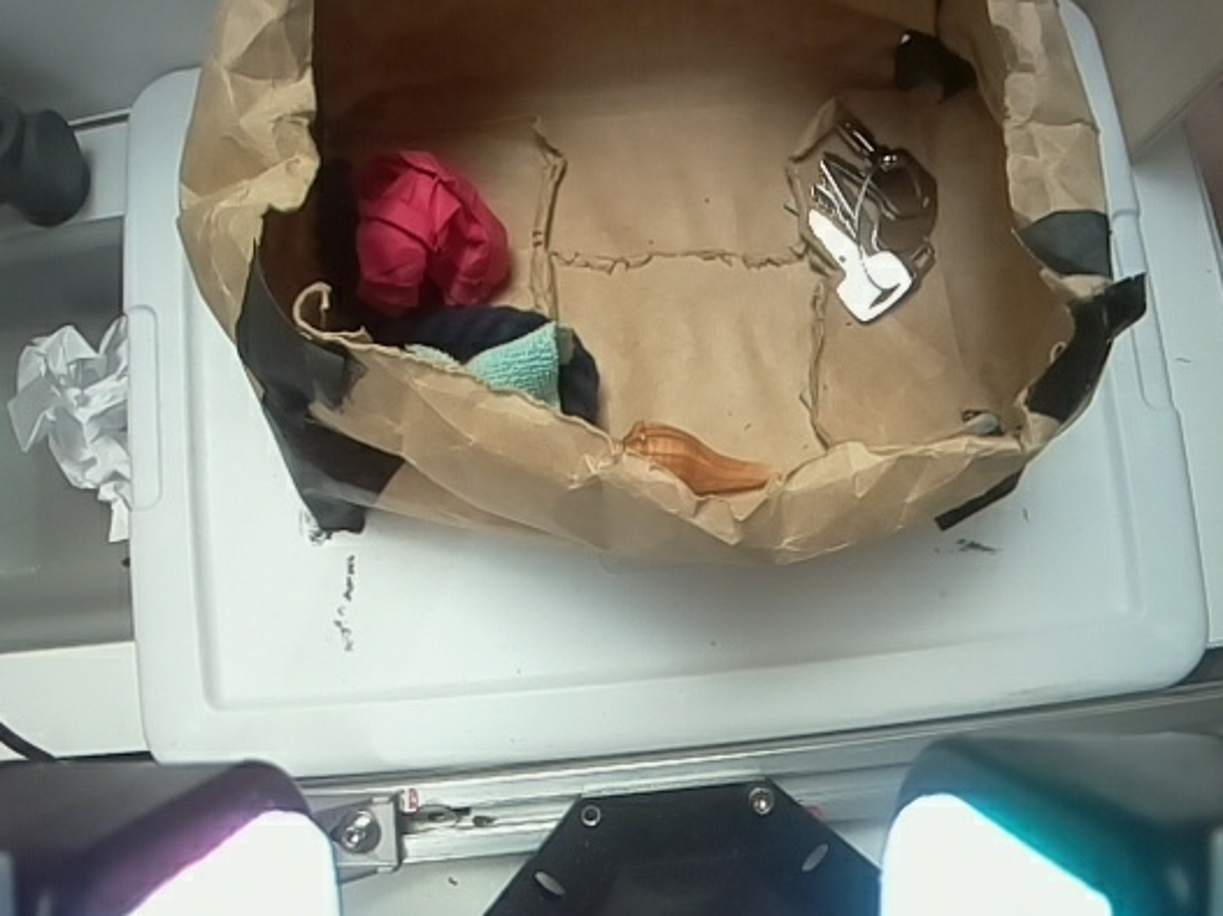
Query: Ignore everything else; how wide is the silver keys? In millimetres, please.
Result: around 55 mm
Query: Measure how far the silver keys located at (870,226) and the white lid located at (691,647) are from each other. In millimetres, please.
Result: around 178 mm
Query: Say the depth of the white lid. In millimetres, please.
Result: around 285 mm
